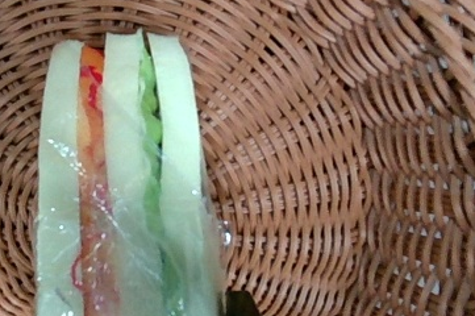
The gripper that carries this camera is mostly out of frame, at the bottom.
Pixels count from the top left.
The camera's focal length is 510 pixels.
measured fingertip distance to the sandwich at column 126, row 237 - 3.2 cm.
